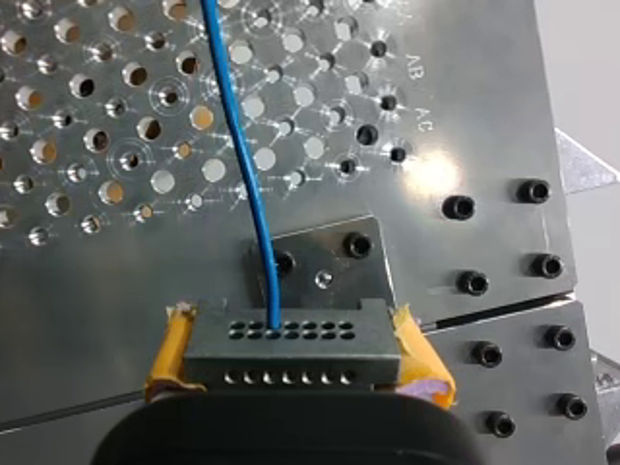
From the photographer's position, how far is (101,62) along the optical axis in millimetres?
213

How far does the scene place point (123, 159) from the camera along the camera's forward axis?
21.7 cm

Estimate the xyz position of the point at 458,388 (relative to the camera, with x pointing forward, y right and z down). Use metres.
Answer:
(0.238, 0.060, 0.063)

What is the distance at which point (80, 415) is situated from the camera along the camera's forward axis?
22.4 centimetres

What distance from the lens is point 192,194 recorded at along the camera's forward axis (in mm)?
221

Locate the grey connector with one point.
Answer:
[293, 334]

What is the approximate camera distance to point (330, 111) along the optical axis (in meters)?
0.223

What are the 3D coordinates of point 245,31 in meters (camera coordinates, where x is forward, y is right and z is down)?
(0.217, -0.024, -0.074)

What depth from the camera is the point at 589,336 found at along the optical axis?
0.933ft

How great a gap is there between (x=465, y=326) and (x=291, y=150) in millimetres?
99

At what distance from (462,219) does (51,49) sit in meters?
0.167

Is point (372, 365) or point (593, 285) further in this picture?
point (593, 285)

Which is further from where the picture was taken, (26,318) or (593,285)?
(593,285)

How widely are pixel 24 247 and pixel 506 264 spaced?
18.7cm

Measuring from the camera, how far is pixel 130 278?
221mm

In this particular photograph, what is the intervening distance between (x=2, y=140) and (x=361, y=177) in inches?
5.30

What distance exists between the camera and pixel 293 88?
221mm
